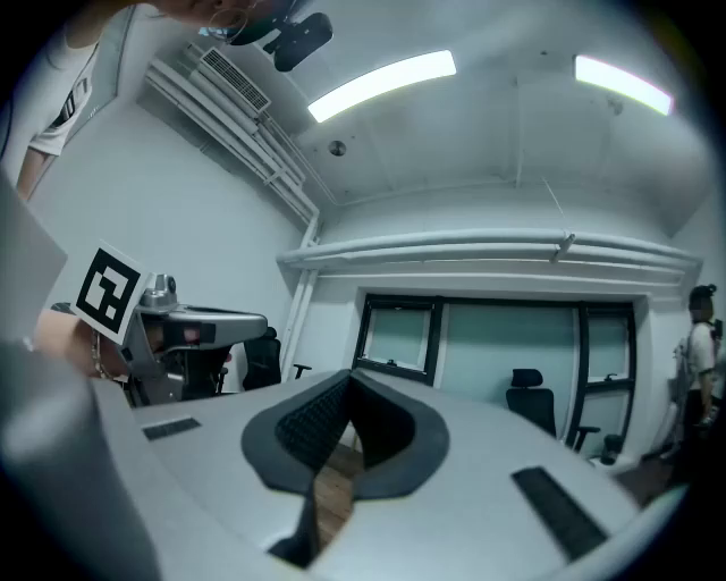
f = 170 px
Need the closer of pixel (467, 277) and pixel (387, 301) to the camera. pixel (467, 277)
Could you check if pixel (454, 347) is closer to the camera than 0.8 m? nope
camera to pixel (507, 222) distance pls 1.30 m
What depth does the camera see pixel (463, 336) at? 1.58 m
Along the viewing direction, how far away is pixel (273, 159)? 1.55 m
